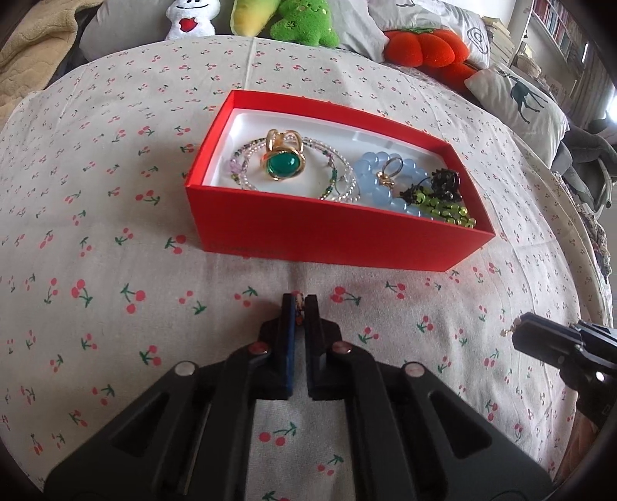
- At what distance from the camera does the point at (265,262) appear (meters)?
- 0.132 meters
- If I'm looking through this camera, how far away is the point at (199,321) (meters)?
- 0.104 meters
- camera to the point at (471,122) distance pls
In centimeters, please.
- 32.8 centimeters
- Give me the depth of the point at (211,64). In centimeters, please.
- 23.4 centimeters
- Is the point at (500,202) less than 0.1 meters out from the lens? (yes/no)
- no
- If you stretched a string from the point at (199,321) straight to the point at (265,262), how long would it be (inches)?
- 1.9 inches
